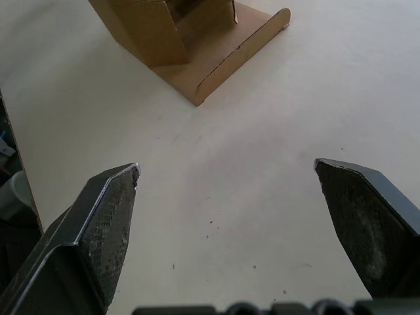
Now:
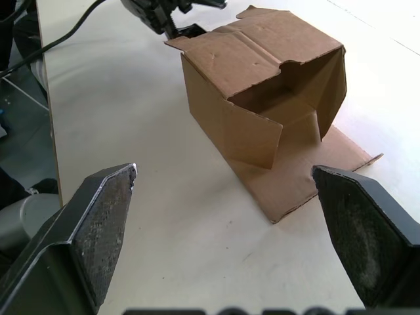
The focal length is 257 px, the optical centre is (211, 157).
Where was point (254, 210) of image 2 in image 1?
[179, 101]
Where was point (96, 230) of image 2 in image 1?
on the gripper
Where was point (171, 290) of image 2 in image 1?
hidden
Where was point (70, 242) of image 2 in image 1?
on the gripper
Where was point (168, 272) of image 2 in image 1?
hidden
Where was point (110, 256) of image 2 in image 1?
on the gripper
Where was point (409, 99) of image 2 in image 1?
out of view
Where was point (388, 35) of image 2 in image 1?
out of view
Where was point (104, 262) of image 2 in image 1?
on the gripper
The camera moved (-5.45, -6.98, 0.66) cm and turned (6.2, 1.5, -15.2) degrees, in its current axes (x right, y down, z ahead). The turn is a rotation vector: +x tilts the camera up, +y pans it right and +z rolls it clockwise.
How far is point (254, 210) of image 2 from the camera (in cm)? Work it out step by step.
In image 1: (179, 101)
Lens distortion: small
Corrected for the turn = (179, 101) rotated by (-6.2, -1.5, 15.2) degrees = (185, 122)
Shift in y = 122 − 210 = -88 px
Pixels from centre = 122 − 157 = -35 px
Depth = (focal length × move down − pixels from centre × move ahead) / shift = (257 × (-6.98) − (-35) × 0.66) / (-88) = (-1793.86 − (-23.1)) / (-88) = -1770.76 / (-88) = 20.1 cm
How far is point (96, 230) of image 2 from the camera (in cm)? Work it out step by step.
In image 1: it moves with the camera, so can't triangulate
Depth ≈ 6.6 cm
